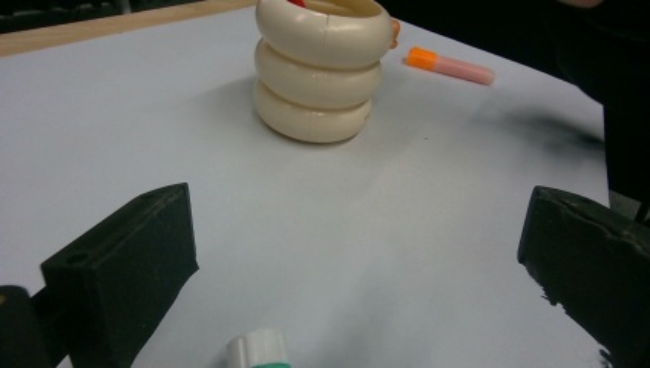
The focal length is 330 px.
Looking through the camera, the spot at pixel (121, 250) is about 6 centimeters away.
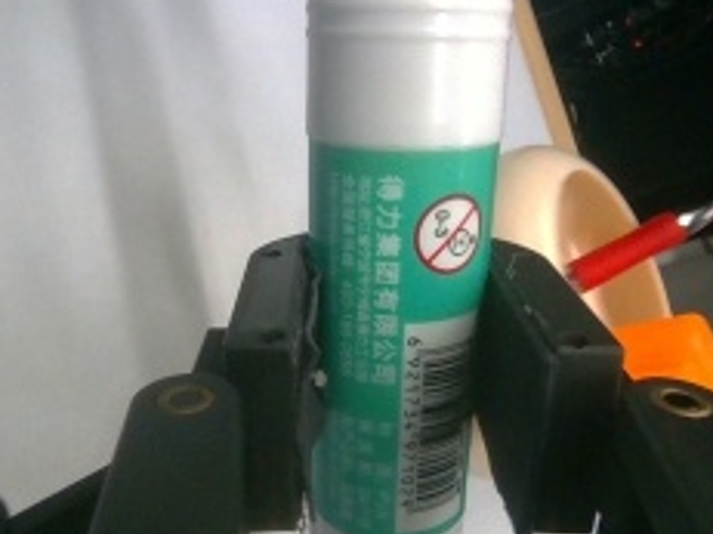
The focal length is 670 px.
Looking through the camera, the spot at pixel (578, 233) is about 25 centimeters away.
